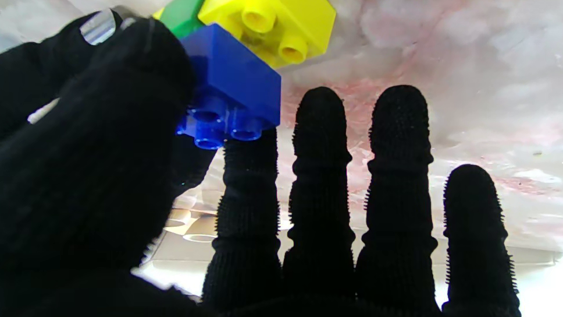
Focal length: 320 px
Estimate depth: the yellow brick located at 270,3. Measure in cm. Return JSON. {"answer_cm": 9.1}
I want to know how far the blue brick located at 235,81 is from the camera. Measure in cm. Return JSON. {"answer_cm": 9.9}
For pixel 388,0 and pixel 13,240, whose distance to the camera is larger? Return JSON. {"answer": "pixel 388,0"}
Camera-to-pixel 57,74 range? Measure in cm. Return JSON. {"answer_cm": 13.0}
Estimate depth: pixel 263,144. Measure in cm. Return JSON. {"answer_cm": 13.0}
